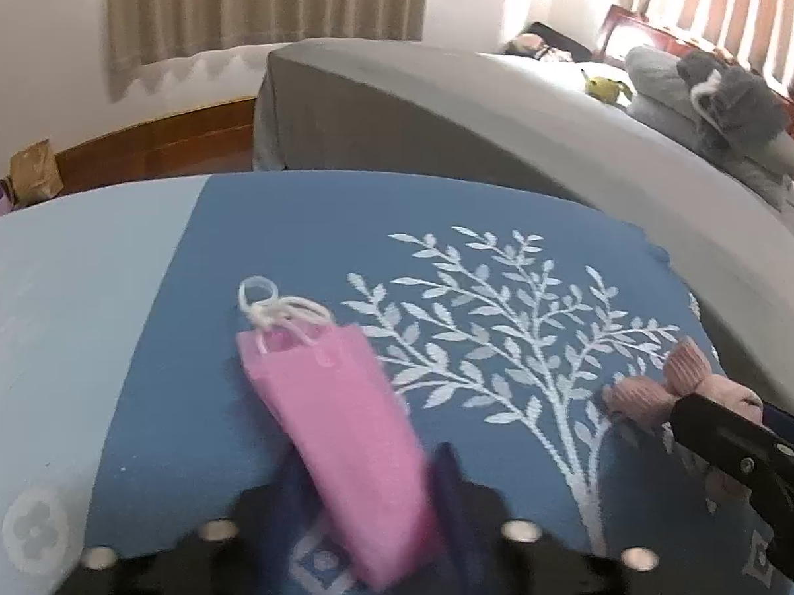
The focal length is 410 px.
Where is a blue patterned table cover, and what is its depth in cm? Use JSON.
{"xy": [61, 393], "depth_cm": 13.1}
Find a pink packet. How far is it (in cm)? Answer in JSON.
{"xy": [318, 376], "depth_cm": 12.0}
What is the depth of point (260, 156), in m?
1.298
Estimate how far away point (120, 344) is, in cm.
15.0
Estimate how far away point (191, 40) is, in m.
1.173
